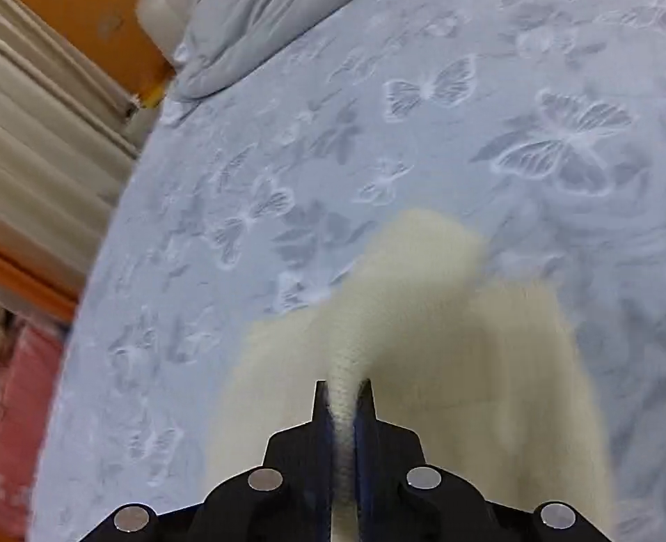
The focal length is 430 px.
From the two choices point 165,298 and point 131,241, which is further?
point 131,241

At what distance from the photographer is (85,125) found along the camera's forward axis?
69.20 inches

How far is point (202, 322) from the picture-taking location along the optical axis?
0.50 metres

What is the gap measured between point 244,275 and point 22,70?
6.481ft

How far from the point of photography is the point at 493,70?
0.42 meters

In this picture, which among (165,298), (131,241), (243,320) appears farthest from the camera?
(131,241)

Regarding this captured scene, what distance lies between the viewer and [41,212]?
145.3cm

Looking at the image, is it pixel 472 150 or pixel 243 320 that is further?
pixel 243 320

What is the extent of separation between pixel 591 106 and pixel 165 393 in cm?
53.7

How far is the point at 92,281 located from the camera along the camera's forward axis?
34.03 inches

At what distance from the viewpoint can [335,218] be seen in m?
0.45

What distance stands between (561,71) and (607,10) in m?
0.14

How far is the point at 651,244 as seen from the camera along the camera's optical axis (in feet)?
0.75

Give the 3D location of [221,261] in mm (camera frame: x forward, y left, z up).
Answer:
(543, 143, 13)

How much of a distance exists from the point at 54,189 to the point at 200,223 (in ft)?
4.41

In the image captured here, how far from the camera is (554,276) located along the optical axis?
10.39 inches

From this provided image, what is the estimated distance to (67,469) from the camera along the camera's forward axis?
533mm

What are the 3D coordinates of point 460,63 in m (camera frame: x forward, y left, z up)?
(0.467, -0.153, 0.254)

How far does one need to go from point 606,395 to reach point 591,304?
0.199 ft

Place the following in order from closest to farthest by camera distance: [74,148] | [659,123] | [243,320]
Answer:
[659,123] → [243,320] → [74,148]

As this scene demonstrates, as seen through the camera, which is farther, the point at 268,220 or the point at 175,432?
the point at 268,220

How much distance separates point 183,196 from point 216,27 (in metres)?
0.67

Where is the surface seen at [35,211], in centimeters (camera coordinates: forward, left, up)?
(143.1, 120.0, 25.2)
